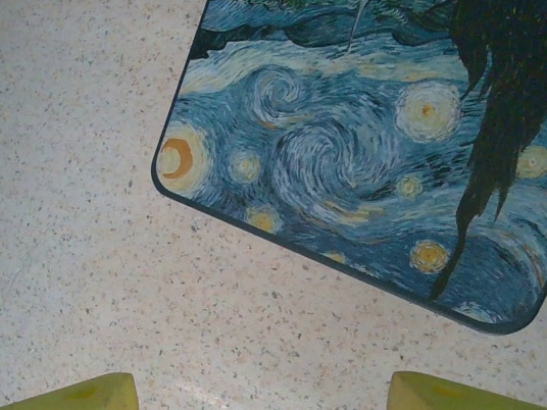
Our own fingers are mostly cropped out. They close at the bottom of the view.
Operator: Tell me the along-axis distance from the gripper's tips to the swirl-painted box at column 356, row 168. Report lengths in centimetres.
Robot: Looks like 8.8cm.
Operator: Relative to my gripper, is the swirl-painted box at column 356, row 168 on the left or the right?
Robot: right
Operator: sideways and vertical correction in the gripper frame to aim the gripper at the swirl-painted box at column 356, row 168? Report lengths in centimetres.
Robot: Go 3.8cm right and 2.9cm up.
